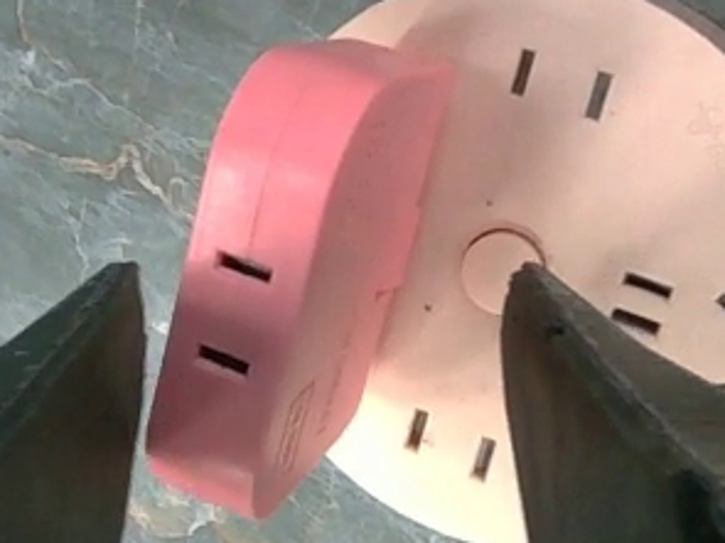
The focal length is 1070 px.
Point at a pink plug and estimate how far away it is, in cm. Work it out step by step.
Pixel: (320, 158)
Opposite edges: (233, 509), (351, 43)
Size in the image = √((351 − 233)² + (509 − 43)²) = 481 px
True size ≈ 6.4 cm
Depth = focal length × true size / size in the image = 1070 × 6.4 / 481 = 14.2 cm
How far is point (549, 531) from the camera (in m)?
0.116
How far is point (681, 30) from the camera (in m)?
0.162
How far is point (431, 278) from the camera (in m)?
0.183
